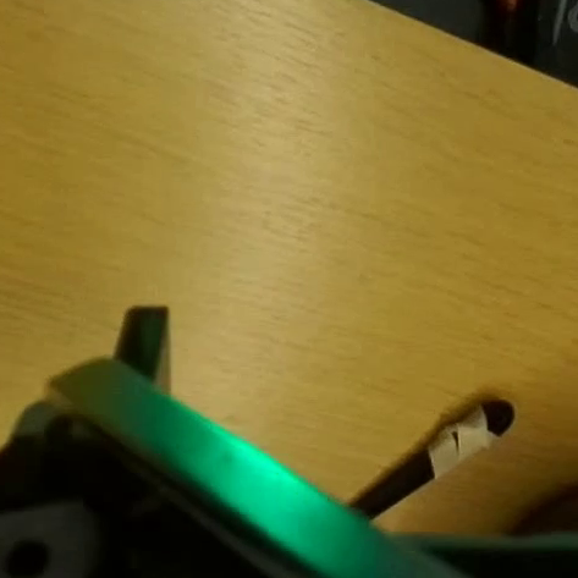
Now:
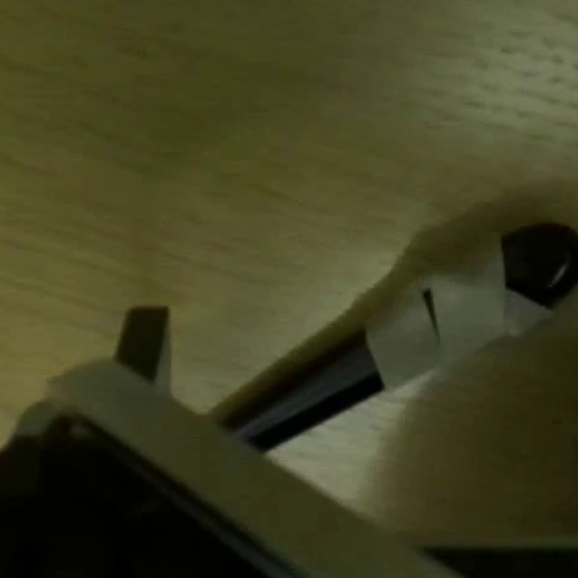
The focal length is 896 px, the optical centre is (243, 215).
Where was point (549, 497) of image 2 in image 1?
[509, 537]
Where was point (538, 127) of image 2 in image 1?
[509, 370]
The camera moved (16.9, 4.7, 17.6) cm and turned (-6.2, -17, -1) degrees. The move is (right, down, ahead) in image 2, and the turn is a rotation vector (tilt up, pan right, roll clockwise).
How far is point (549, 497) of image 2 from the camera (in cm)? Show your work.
In image 1: (509, 537)
Lens distortion: small
Without the rotation = (509, 537) rotated by (6.2, 17, 1) degrees = (814, 476)
Disparity in x = 814 - 549 = 265 px
Pixels from centre = 814 - 243 = 571 px
Depth = (focal length * move right - pixels from centre * move ahead) / disparity = (896 * 16.9 - 571 * 17.6) / 265 = (15142.4 - 10049.6) / 265 = 5092.8 / 265 = 19.2 cm
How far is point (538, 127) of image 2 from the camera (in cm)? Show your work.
In image 1: (509, 370)
Lens distortion: small
Without the rotation = (509, 370) rotated by (6.2, 17, 1) degrees = (828, 294)
Disparity in x = 828 - 538 = 290 px
Pixels from centre = 828 - 243 = 585 px
Depth = (focal length * move right - pixels from centre * move ahead) / disparity = (896 * 16.9 - 585 * 17.6) / 290 = (15142.4 - 10296) / 290 = 4846.4 / 290 = 16.7 cm
